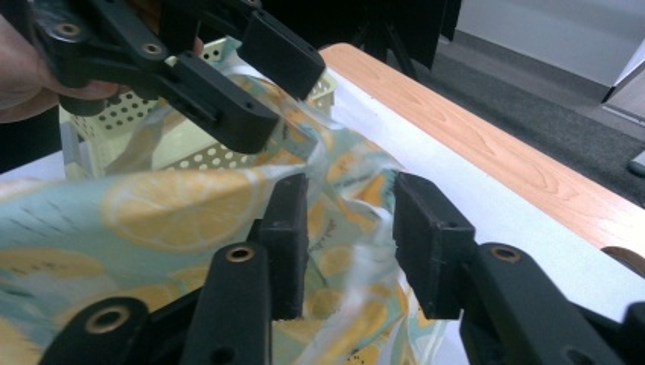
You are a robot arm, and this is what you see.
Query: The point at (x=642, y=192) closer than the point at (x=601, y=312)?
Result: No
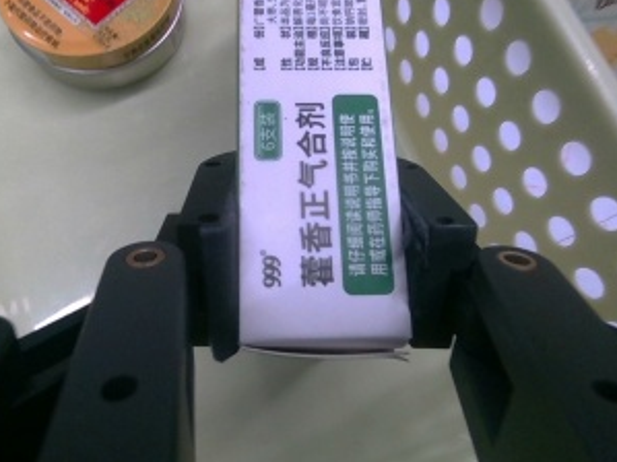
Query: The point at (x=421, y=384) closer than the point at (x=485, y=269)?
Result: No
